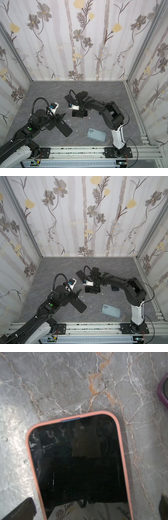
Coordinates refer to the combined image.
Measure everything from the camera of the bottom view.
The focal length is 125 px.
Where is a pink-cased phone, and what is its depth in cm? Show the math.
Position in the image: (80, 473)
Edges: (37, 492), (128, 478)
Apparent size = sqrt((128 - 37)^2 + (492 - 478)^2) = 92 px
True size: about 7.6 cm
Distance from the camera = focal length * true size / apparent size = 125 * 7.6 / 92 = 10.3 cm
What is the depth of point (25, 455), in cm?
10.7
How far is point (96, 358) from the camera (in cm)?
10.4
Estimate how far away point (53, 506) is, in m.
0.10
